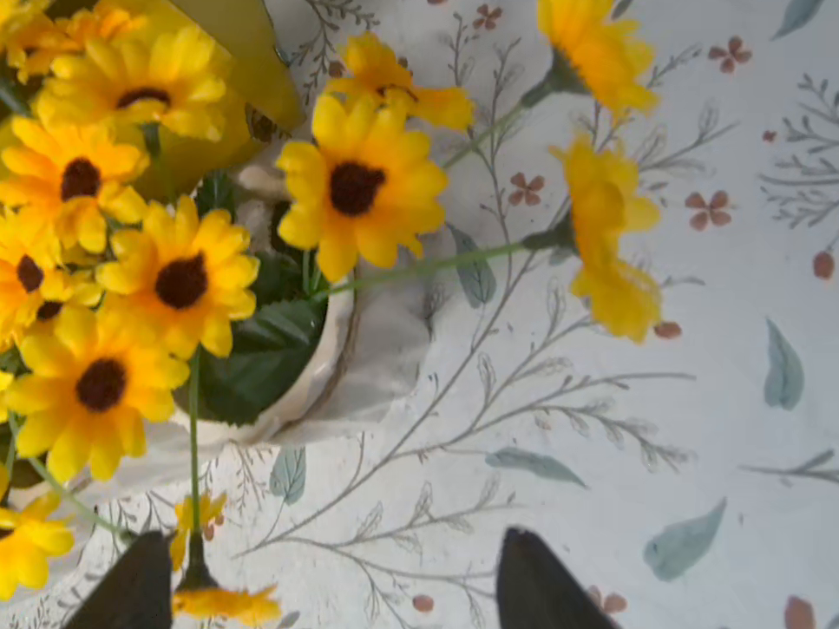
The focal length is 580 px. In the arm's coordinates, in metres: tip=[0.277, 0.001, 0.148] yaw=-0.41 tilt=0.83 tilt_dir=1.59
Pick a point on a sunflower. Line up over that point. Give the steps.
Sunflower: at (364, 181)
Spot straight below the gripper: (500, 483)
Offset right in the picture ≈ 0.000 m
Offset up in the picture ≈ 0.065 m
Picture right, in the arm's axes = (cos(yaw), sin(yaw)) = (cos(-0.41), sin(-0.41)) = (0.917, -0.399)
Picture up, in the arm's axes = (-sin(yaw), cos(yaw)) = (0.399, 0.917)
Move = offset right · picture right + offset up · picture up = 0.000 · (0.917, -0.399) + 0.065 · (0.399, 0.917) = (0.026, 0.060) m
Target = tip + move = (0.277, 0.001) + (0.026, 0.060) = (0.303, 0.061) m
Distance to move = √(0.026² + 0.060²) = 0.065 m
Lined up already (within 0.02 m)? 0.065 ≥ 0.02, so no
